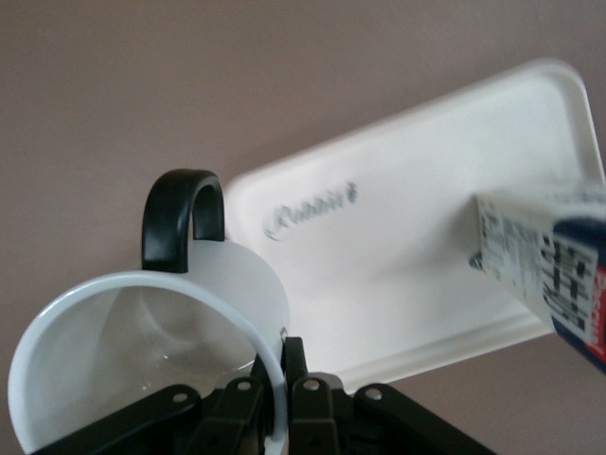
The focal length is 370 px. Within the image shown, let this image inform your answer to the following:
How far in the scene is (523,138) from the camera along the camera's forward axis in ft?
0.983

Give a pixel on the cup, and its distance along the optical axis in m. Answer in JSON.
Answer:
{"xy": [124, 352], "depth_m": 0.170}

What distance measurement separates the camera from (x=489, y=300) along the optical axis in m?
0.328

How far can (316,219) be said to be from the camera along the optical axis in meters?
0.319

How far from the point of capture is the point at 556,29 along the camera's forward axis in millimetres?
284

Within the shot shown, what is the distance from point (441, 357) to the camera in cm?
33.9

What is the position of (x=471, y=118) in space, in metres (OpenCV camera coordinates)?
(0.135, -0.093, 0.298)

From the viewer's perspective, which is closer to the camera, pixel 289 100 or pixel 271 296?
pixel 271 296

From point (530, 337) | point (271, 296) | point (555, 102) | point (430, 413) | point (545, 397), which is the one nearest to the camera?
point (430, 413)

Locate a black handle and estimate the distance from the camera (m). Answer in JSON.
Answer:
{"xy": [181, 218], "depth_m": 0.122}

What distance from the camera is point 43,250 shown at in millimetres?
338

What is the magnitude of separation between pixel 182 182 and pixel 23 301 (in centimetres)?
32.9

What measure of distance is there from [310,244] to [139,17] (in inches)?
9.14

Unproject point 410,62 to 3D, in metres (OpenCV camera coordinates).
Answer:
(0.084, -0.136, 0.293)

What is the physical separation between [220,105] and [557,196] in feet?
0.855

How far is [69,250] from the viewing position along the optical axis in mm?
337

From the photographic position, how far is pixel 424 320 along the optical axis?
334mm

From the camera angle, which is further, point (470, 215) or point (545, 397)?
point (545, 397)

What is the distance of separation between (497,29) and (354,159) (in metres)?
0.149
